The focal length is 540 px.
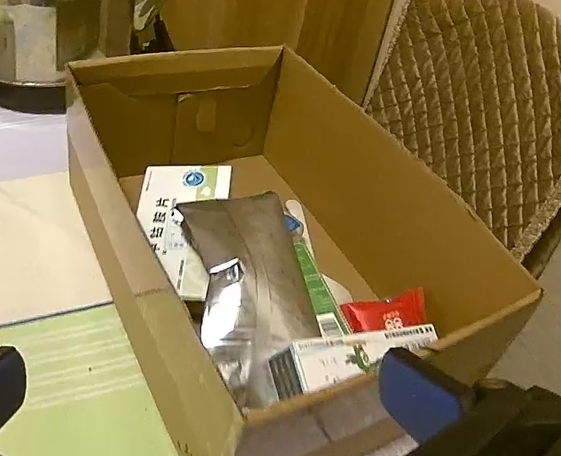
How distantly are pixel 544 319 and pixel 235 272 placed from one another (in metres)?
0.697

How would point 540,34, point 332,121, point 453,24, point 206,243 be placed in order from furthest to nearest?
point 453,24 → point 540,34 → point 332,121 → point 206,243

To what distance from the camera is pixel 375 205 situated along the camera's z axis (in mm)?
442

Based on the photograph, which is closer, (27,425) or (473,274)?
(27,425)

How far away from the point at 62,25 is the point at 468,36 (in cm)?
58.8

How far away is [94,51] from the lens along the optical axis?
1.874 ft

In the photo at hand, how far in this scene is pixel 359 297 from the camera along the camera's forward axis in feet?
1.507

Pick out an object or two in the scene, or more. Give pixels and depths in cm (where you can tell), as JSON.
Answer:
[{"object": "open cardboard box", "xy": [171, 376]}, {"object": "red packet", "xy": [385, 314], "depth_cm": 37.1}, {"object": "quilted cover", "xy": [490, 86], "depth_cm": 75.2}, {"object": "silver foil pouch", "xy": [251, 267], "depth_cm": 32.4}, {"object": "white medicine box", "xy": [185, 188]}]

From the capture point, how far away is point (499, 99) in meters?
0.744

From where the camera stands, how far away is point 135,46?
60.9 cm

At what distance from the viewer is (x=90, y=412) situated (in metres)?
0.326

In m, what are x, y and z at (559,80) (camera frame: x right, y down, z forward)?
(0.387, -0.196, 0.650)

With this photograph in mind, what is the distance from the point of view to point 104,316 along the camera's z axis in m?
0.388

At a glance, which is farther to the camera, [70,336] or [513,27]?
[513,27]

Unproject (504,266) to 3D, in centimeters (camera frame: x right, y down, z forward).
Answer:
(14.7, 2.5, 33.3)

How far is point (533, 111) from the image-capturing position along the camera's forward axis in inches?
27.35

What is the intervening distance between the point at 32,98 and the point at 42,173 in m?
0.119

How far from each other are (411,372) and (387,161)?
1.015 feet
